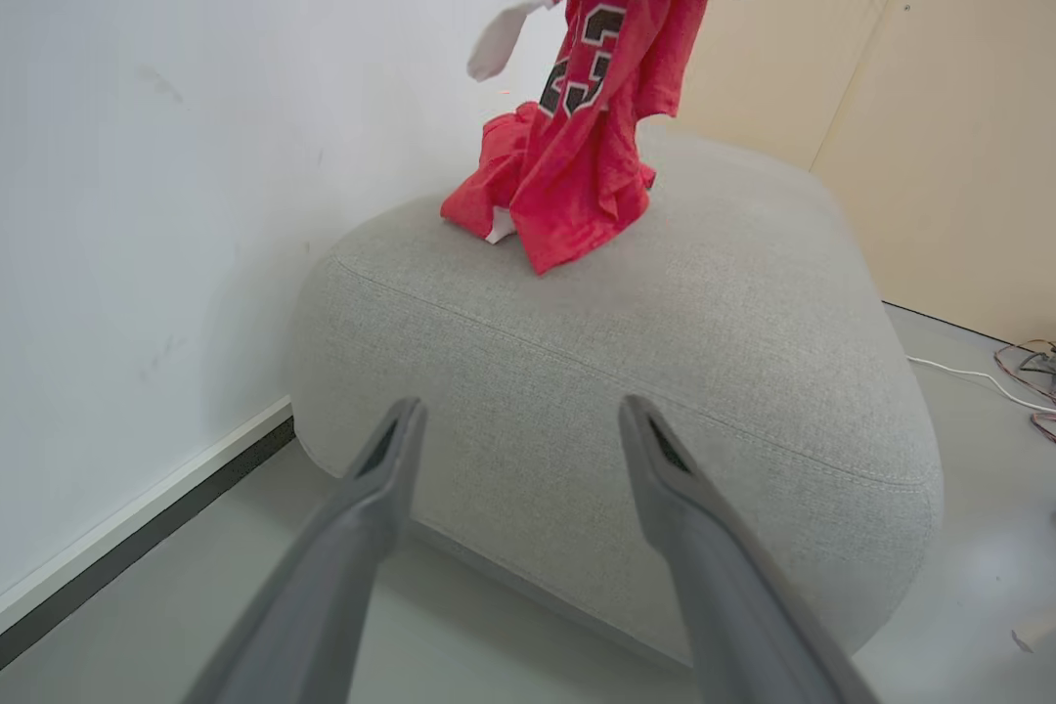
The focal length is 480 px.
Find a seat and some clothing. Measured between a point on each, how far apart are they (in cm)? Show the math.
Seat: at (617, 323), depth ≈ 35.9 cm
Clothing: at (578, 157), depth ≈ 38.1 cm
Offset across the image ≈ 13.8 cm
Depth offset = 38.1 - 35.9 = 2.2 cm
Straight-line distance = √(offset across the image² + depth offset²) = √(13.8² + 2.2²) = 14.0 cm
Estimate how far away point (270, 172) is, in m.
0.474
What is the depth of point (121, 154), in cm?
34.7
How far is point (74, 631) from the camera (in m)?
0.431
